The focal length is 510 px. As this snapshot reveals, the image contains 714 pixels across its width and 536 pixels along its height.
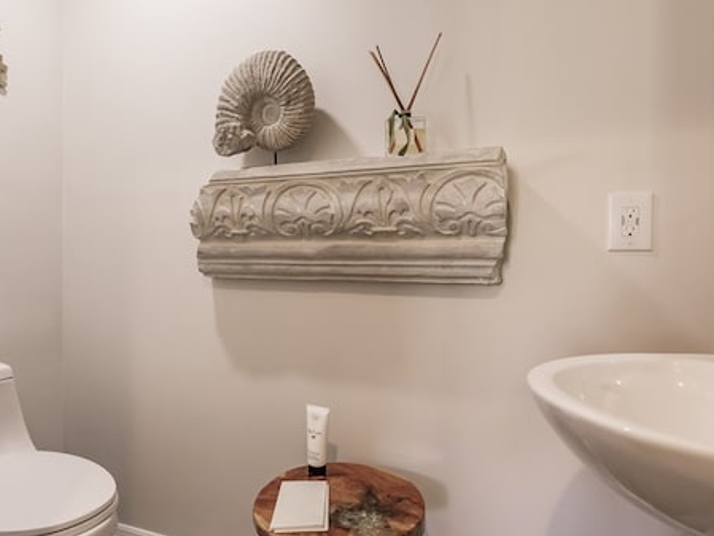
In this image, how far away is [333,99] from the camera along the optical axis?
1.36 meters

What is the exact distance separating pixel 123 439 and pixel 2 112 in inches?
43.8

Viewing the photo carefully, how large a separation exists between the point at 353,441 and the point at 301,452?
16cm

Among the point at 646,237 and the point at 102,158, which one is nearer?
the point at 646,237

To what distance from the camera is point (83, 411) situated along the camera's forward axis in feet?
5.71

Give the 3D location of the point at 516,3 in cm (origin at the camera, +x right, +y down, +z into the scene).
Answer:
(37, -61, 118)

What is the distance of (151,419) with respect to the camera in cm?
162

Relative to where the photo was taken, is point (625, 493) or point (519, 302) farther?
point (519, 302)

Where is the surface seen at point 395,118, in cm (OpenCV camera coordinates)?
(9, -36, 124)

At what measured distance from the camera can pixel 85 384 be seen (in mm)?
1738

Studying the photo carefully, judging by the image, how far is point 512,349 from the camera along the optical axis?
118cm

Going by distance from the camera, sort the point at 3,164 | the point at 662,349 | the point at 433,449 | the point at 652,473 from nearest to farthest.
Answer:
the point at 652,473 < the point at 662,349 < the point at 433,449 < the point at 3,164

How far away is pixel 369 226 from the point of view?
1.26 meters

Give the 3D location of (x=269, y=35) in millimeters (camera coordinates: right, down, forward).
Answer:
(-246, -654, 1434)

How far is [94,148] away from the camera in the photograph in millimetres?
1715

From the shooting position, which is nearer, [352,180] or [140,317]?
[352,180]

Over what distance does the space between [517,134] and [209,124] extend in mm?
892

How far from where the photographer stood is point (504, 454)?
1.19 meters

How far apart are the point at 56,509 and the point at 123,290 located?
0.76 m

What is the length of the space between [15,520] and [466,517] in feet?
3.20

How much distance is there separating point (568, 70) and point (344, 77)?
55 cm

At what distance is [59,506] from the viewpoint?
1.07 m

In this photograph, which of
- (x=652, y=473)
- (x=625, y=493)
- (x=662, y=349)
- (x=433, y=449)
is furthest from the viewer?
(x=433, y=449)
